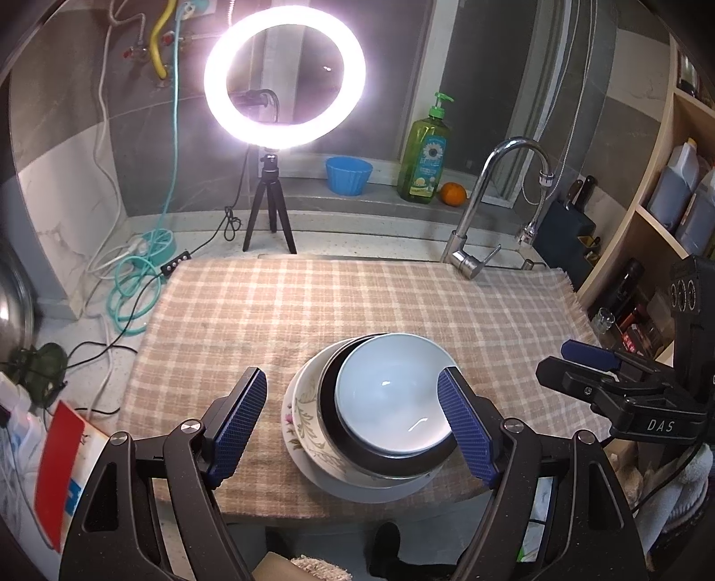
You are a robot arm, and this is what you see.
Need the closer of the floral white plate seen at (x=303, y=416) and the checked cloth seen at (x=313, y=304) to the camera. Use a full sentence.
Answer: The nearer to the camera, of the floral white plate seen at (x=303, y=416) and the checked cloth seen at (x=313, y=304), is the floral white plate.
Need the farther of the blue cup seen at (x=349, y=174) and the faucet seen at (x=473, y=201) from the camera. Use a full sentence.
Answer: Of the blue cup seen at (x=349, y=174) and the faucet seen at (x=473, y=201), the more distant from the viewpoint is the blue cup.
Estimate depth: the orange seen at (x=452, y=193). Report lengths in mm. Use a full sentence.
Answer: The orange seen at (x=452, y=193) is at a depth of 643mm.
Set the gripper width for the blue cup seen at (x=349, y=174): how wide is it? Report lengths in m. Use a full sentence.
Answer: The width of the blue cup seen at (x=349, y=174) is 0.099m.
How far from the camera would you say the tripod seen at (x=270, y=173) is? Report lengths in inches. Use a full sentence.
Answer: The tripod seen at (x=270, y=173) lies at roughly 17.5in from the camera.
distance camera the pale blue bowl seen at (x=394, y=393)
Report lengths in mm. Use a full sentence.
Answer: The pale blue bowl seen at (x=394, y=393) sits 230mm from the camera.
